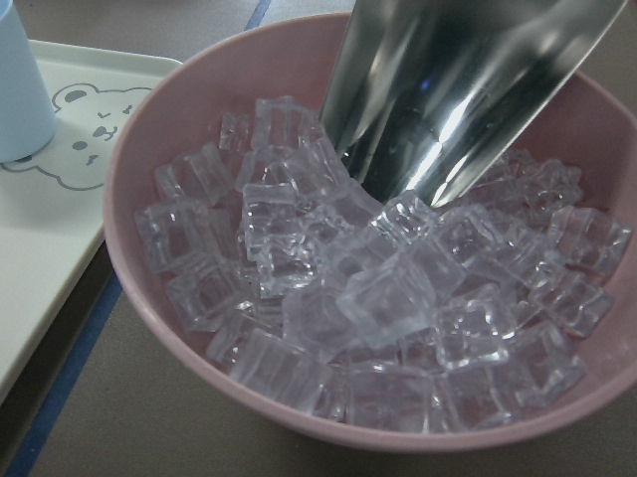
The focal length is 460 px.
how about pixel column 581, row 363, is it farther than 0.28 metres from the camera no
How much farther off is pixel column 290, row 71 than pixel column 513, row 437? Depth difference is 0.105 metres.
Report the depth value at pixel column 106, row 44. That's 0.379 metres.
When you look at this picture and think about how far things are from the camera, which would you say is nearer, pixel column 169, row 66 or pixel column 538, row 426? It's pixel column 538, row 426.
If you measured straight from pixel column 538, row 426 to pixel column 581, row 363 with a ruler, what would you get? It comes to 0.042 metres.
